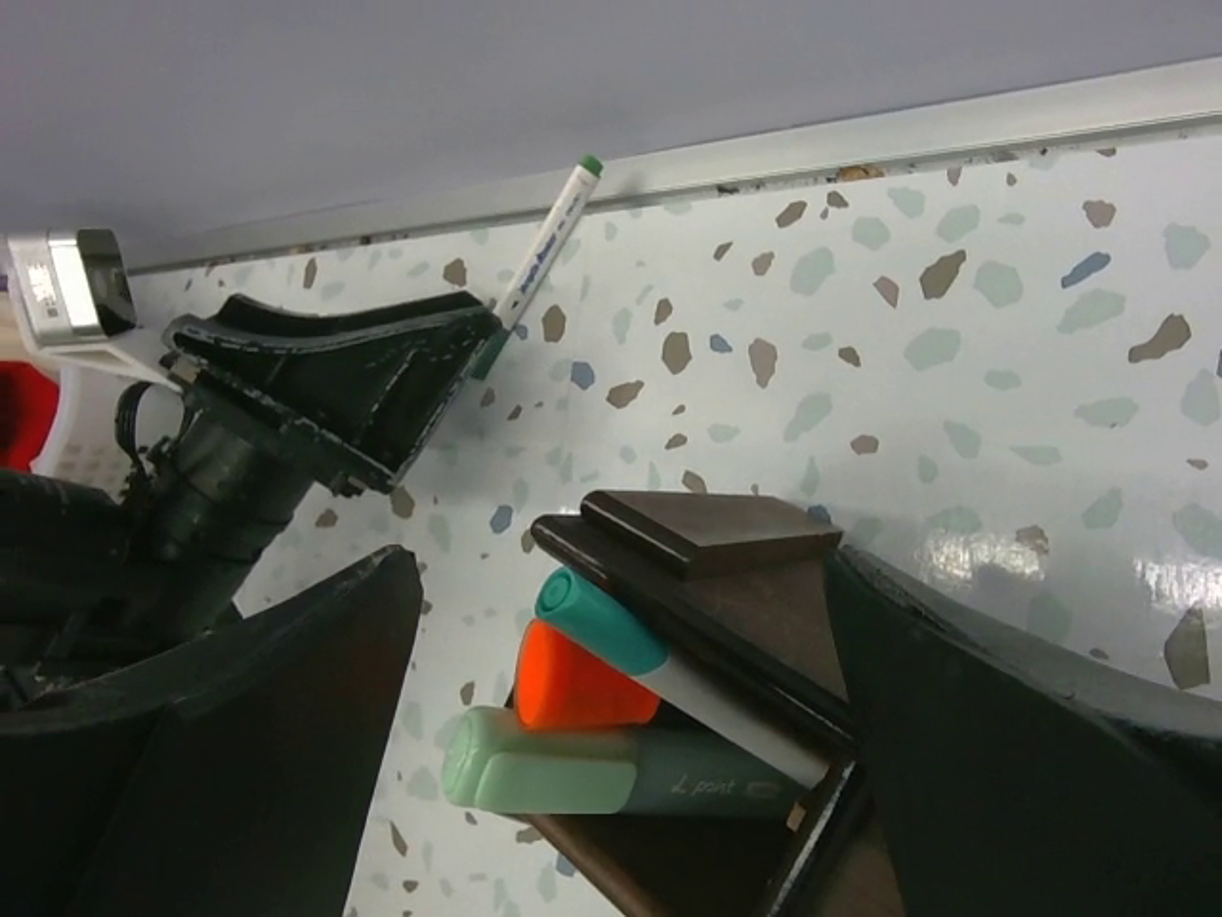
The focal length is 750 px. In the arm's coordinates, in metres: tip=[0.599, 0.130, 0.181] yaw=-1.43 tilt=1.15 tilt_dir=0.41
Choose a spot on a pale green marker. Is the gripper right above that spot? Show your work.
Pale green marker: at (503, 768)
Spot straight below the gripper: (673, 567)
Error right in the picture ≈ -0.036 m
Error up in the picture ≈ -0.044 m
Picture right, in the arm's axes = (cos(yaw), sin(yaw)) = (cos(-1.43), sin(-1.43)) = (0.140, -0.990)
Picture up, in the arm's axes = (-sin(yaw), cos(yaw)) = (0.990, 0.140)
Move = error right × picture right + error up × picture up = -0.036 × (0.140, -0.990) + (-0.044) × (0.990, 0.140) = (-0.049, 0.029) m
New position = tip + move = (0.599, 0.130) + (-0.049, 0.029) = (0.550, 0.159) m
Length of the move = √((-0.049)² + 0.029²) = 0.057 m
Lined up (within 0.02 m)? 0.057 ≥ 0.02, so no
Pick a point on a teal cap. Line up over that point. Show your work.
Teal cap: at (575, 606)
Spot straight below the gripper: (673, 567)
Error right in the picture ≈ -0.010 m
Error up in the picture ≈ -0.010 m
Picture right, in the arm's axes = (cos(yaw), sin(yaw)) = (cos(-1.43), sin(-1.43)) = (0.140, -0.990)
Picture up, in the arm's axes = (-sin(yaw), cos(yaw)) = (0.990, 0.140)
Move = error right × picture right + error up × picture up = -0.010 × (0.140, -0.990) + (-0.010) × (0.990, 0.140) = (-0.011, 0.009) m
New position = tip + move = (0.599, 0.130) + (-0.011, 0.009) = (0.588, 0.139) m
Length of the move = √((-0.011)² + 0.009²) = 0.014 m
Lined up before the move (within 0.02 m)? 0.014 < 0.02, so yes
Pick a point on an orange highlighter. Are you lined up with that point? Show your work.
Orange highlighter: at (566, 688)
Spot straight below the gripper: (673, 567)
Error right in the picture ≈ -0.024 m
Error up in the picture ≈ -0.027 m
Picture right, in the arm's axes = (cos(yaw), sin(yaw)) = (cos(-1.43), sin(-1.43)) = (0.140, -0.990)
Picture up, in the arm's axes = (-sin(yaw), cos(yaw)) = (0.990, 0.140)
Move = error right × picture right + error up × picture up = -0.024 × (0.140, -0.990) + (-0.027) × (0.990, 0.140) = (-0.030, 0.020) m
New position = tip + move = (0.599, 0.130) + (-0.030, 0.020) = (0.569, 0.150) m
Length of the move = √((-0.030)² + 0.020²) = 0.036 m
Lined up (within 0.02 m)? 0.036 ≥ 0.02, so no
